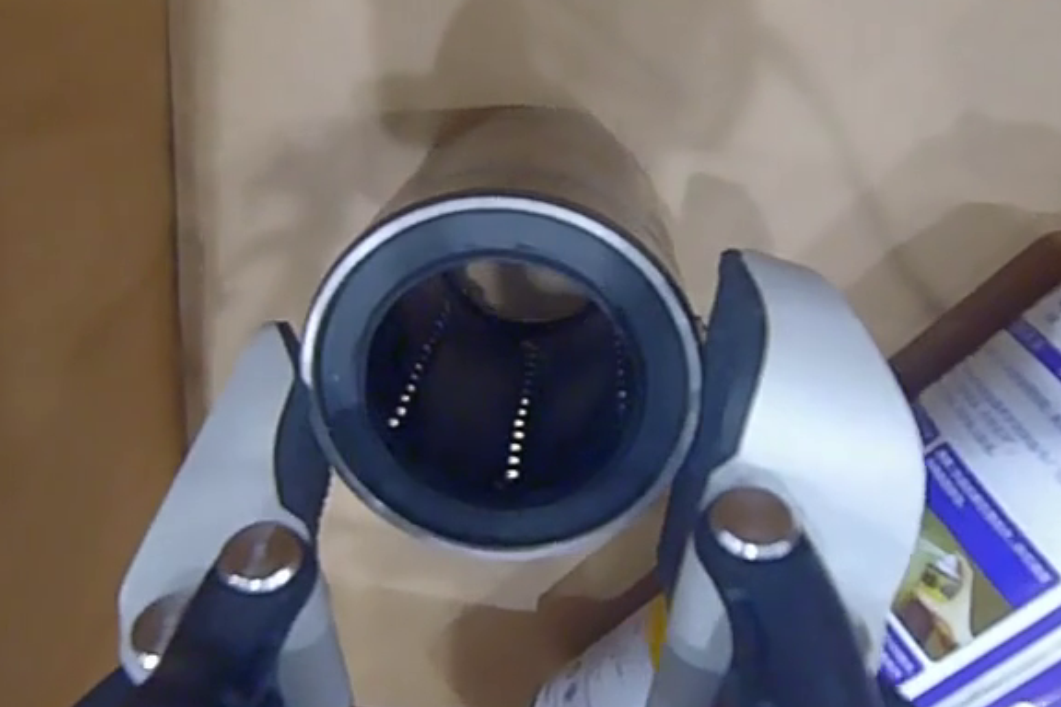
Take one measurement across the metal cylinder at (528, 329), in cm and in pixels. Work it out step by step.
Real span ≈ 4.6 cm
Opposite edges: (312, 394), (676, 286)
Span in the image = √((676 - 312)² + (394 - 286)²) = 380 px
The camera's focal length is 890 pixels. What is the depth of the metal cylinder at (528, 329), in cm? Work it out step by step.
Depth = focal length · real span / span in the image = 890 · 4.6 / 380 = 10.8 cm
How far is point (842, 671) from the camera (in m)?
0.074
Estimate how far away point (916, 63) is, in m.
0.158
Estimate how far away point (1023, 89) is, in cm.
15.8
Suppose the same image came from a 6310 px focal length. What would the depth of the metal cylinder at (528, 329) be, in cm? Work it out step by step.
Depth = focal length · real span / span in the image = 6310 · 4.6 / 380 = 76.4 cm
